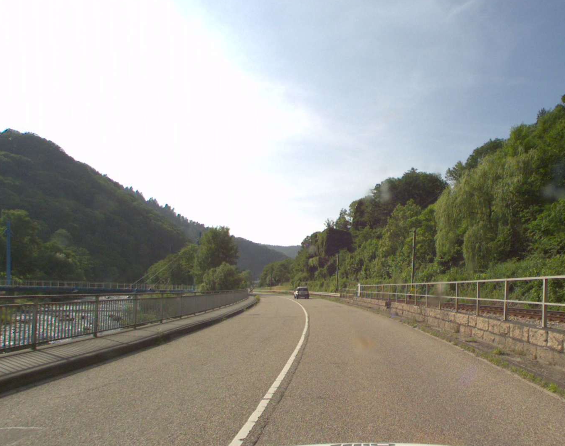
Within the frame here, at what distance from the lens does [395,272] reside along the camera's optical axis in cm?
5628

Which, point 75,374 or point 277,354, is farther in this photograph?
point 277,354

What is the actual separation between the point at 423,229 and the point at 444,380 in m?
48.9

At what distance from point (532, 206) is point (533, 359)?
81.2 feet

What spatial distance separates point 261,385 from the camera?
21.2ft

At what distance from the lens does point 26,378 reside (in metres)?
7.52

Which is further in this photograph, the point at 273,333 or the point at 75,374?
the point at 273,333

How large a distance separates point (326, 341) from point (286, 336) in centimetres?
193

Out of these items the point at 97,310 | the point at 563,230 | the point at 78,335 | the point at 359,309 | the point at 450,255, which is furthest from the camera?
the point at 450,255

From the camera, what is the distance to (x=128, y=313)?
14.4 meters

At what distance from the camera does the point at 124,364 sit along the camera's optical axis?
9.26 metres

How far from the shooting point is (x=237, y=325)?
1781cm

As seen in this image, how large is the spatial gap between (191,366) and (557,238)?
929 inches

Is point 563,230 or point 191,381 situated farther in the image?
point 563,230

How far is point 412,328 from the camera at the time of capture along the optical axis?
14.3m

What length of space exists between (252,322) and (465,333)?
10900 millimetres

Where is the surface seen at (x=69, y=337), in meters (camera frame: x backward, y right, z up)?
(-11.27, -5.30, -2.97)

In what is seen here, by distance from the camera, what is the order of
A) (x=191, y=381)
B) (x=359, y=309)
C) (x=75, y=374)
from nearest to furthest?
(x=191, y=381) < (x=75, y=374) < (x=359, y=309)

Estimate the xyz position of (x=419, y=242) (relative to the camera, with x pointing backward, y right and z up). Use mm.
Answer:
(-49307, 17278, -2314)

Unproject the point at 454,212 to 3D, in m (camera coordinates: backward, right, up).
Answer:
(-34.91, 15.51, 1.09)

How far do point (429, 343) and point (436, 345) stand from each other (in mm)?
265

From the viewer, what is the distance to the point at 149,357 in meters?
10.1

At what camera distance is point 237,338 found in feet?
43.3
